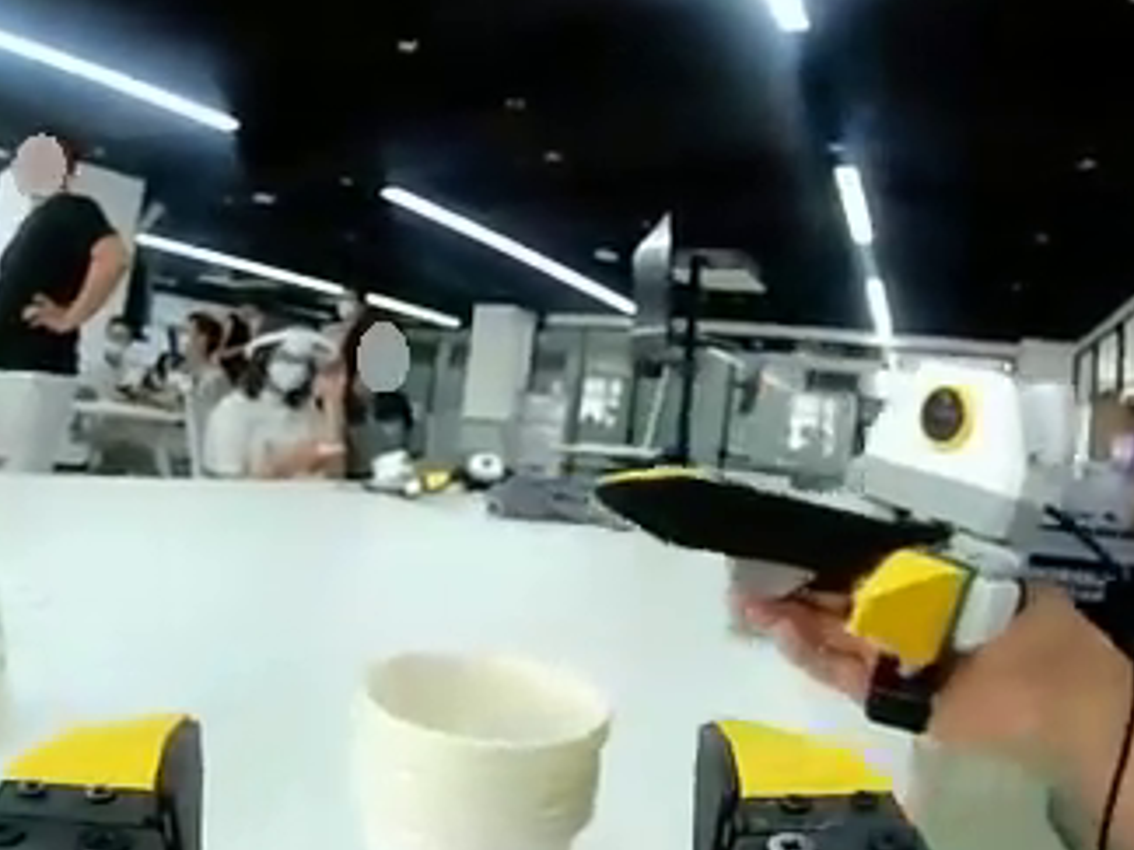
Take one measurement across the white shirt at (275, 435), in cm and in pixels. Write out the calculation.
Actual span ≈ 29.8 cm
Opposite edges: (204, 435), (316, 435)
Span in pixels = 316 − 204 = 112 px
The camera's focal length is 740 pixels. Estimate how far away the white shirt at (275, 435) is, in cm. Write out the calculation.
Distance = focal length × actual span / span in pixels = 740 × 29.8 / 112 = 196.9 cm
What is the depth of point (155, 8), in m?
3.042
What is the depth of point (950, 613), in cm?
18.7
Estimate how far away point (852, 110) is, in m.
3.141
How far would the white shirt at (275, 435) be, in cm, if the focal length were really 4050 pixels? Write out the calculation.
Distance = focal length × actual span / span in pixels = 4050 × 29.8 / 112 = 1077.6 cm
